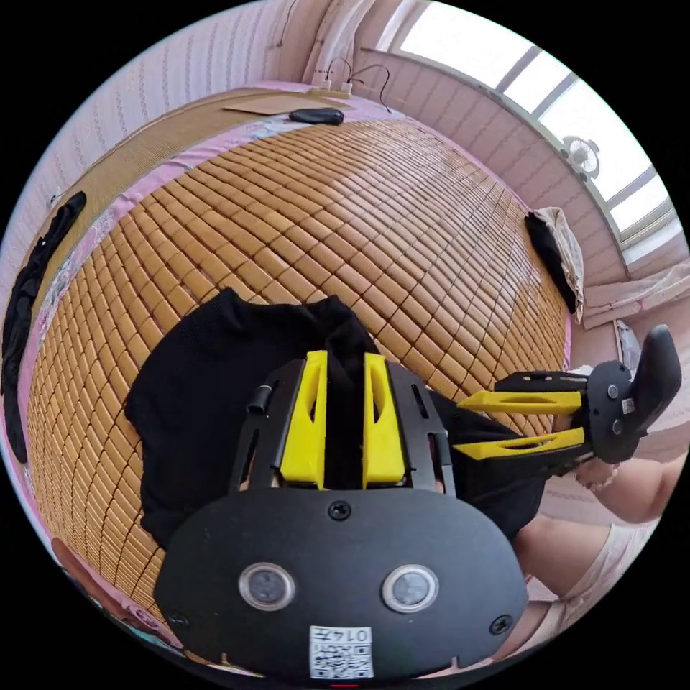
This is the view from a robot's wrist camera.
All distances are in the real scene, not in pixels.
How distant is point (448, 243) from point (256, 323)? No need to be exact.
Looks like 289 mm.
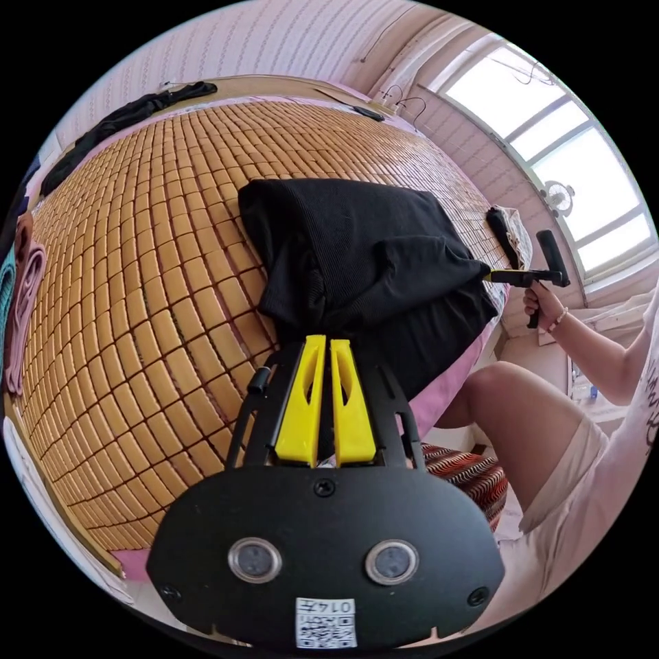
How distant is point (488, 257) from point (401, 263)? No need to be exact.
Looks like 422 mm.
